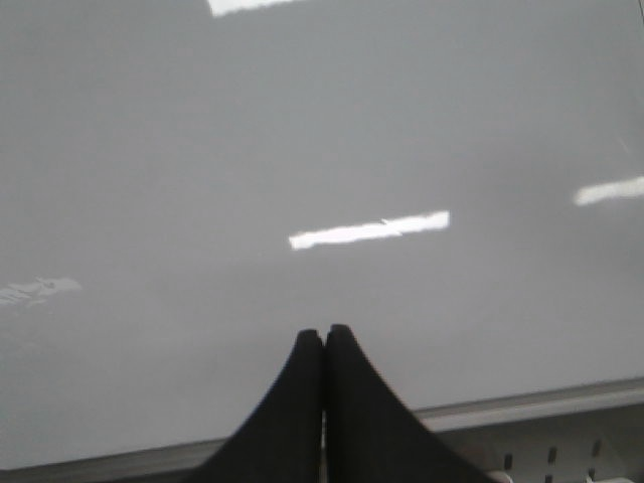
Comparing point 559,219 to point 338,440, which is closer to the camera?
point 338,440

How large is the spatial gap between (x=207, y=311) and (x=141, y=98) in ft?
0.535

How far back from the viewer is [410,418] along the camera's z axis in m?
0.077

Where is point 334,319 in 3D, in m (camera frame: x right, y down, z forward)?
(0.006, 0.064, 0.359)

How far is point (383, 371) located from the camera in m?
0.359

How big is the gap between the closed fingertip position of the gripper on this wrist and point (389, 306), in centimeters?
24.6

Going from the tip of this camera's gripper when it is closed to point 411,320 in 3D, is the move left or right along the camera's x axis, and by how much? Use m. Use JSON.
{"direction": "right", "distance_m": 0.061}

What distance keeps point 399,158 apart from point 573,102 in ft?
0.420

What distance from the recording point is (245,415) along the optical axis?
359 mm

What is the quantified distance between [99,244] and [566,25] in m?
0.369

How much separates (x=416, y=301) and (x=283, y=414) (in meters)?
0.289

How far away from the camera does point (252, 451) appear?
6.8 centimetres

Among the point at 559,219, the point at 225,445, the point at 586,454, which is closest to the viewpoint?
the point at 225,445

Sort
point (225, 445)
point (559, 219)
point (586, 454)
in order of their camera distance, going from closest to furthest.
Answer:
1. point (225, 445)
2. point (559, 219)
3. point (586, 454)

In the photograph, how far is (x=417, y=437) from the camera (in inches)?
2.82

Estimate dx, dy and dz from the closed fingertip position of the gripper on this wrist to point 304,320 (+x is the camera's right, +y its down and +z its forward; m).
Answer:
(-0.017, 0.033, 0.242)

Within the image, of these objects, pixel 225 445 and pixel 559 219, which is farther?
pixel 559 219

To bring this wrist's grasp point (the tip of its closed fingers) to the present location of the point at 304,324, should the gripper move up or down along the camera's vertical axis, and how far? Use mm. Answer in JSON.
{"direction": "down", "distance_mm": 36}

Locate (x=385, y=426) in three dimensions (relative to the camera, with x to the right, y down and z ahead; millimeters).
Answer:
(9, 29, 74)

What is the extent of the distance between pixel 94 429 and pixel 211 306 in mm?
123

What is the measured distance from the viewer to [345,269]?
35.8 centimetres

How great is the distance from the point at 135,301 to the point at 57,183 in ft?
0.339

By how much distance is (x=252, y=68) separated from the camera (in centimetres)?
35.9

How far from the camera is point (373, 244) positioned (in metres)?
0.357

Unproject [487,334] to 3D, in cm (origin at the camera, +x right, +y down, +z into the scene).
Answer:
(11.6, 7.5, 35.7)

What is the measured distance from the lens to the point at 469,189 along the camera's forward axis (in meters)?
0.355

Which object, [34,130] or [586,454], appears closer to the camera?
[34,130]
